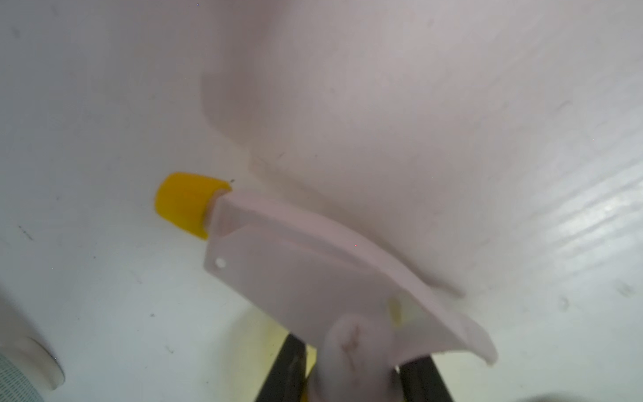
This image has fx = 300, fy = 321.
Determine whether the spot at pixel (x=624, y=206) is positioned farther from the camera than the spot at pixel (x=494, y=287). (yes/no) Answer: no
how much deeper in the frame is the spot at pixel (x=173, y=301) than the spot at pixel (x=528, y=375)
(in inches) Just the number. Answer: 2.8
Where along the depth axis is the spot at pixel (x=276, y=39), counting from the camera? (in inches) Just the number. Answer: 3.2
Estimate how far from the lens the spot at pixel (x=281, y=11) is. (in inches) Just the number. Answer: 3.0
Depth of the spot at pixel (x=51, y=20) from the viewer? (in inches) Just the number. Answer: 4.6
Not the pixel distance, the real one: how far is the spot at pixel (x=624, y=206) from the spot at pixel (x=51, y=20)? (in inches) Just the number. Answer: 7.3
